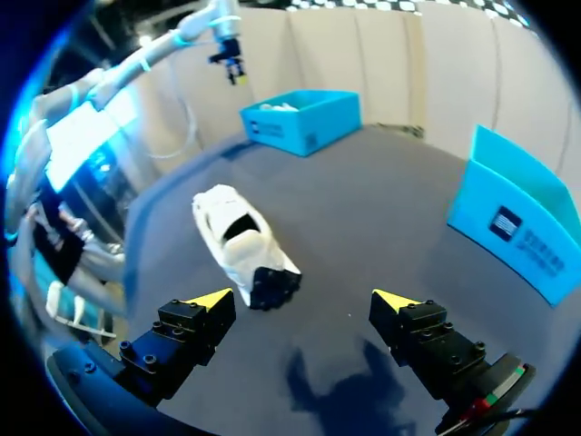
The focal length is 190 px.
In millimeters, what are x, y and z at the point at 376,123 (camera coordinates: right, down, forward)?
(1043, -1439, 2328)

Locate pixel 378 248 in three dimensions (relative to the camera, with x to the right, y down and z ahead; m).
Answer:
(0.120, 0.040, 0.290)

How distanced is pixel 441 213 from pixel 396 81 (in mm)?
2516

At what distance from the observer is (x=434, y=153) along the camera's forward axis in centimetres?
45.4

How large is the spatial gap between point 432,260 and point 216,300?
0.301m

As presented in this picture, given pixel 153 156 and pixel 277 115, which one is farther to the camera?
pixel 153 156

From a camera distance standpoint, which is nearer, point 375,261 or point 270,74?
point 375,261

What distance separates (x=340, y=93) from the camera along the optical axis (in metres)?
0.580

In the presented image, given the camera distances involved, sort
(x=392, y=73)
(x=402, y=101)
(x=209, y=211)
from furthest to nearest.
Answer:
(x=402, y=101) → (x=392, y=73) → (x=209, y=211)

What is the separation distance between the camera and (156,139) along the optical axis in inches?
52.12

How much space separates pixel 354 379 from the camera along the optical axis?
0.167 m

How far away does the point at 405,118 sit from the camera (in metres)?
2.144

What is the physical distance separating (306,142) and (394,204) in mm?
303

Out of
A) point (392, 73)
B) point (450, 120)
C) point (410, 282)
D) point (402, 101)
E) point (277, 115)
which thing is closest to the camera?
point (410, 282)

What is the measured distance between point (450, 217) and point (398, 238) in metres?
0.121

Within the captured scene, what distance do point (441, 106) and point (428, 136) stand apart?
0.463m

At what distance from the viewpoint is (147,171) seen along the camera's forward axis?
142.0 cm

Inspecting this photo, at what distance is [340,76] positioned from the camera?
73.17 inches

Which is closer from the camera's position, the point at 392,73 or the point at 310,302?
the point at 310,302

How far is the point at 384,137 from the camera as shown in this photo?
557 millimetres

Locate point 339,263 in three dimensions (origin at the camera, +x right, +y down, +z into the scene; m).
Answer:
(0.056, 0.062, 0.286)

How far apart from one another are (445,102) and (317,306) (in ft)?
7.049

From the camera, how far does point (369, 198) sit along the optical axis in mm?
371
